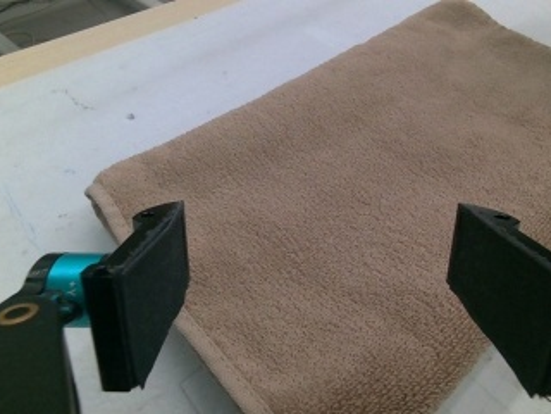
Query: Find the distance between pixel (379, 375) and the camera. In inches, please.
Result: Around 5.2 inches.
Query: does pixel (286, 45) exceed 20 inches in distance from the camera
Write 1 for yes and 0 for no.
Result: 0
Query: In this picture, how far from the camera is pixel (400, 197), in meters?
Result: Around 0.196 meters.
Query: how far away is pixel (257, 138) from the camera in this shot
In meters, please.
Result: Around 0.213 meters.
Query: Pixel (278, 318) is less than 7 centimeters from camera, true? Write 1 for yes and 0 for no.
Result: 0
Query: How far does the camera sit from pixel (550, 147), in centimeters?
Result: Around 21.7 centimeters.
